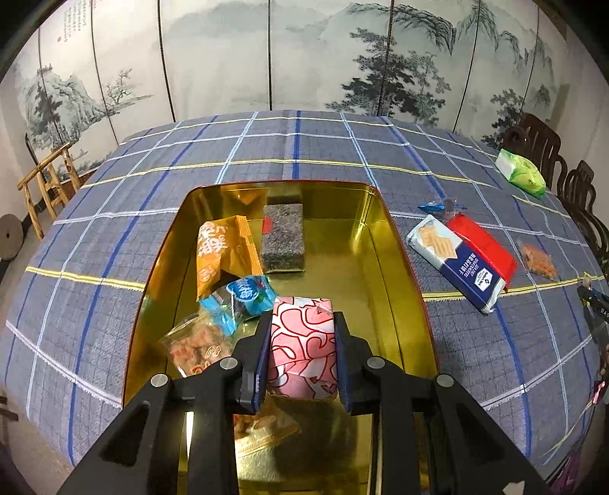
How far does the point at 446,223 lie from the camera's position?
0.780 ft

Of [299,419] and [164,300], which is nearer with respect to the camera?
[299,419]

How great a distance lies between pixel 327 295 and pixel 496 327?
0.575 ft

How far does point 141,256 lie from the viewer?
0.676 ft

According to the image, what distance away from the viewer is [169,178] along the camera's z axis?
300 mm

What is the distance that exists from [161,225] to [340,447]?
0.28 metres

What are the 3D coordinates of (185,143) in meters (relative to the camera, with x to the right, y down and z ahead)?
(-0.233, -0.230, 0.383)

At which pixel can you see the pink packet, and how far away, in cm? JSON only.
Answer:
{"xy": [303, 343], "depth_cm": 9.2}

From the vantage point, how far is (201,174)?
301 mm

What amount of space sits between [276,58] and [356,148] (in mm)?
776

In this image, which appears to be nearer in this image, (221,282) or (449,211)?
(221,282)

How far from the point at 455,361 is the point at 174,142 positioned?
56.4cm

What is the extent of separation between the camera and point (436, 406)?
0.05 meters

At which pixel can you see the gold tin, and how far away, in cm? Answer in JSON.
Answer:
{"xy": [397, 245], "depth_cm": 16.2}

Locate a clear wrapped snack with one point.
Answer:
[194, 348]

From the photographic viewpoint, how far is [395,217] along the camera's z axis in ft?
0.82

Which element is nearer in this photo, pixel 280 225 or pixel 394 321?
pixel 394 321

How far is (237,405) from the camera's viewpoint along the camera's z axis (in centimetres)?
6.2

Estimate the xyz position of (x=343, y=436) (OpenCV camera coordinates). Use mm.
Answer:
(26, 116, 120)

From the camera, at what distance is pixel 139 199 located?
269mm
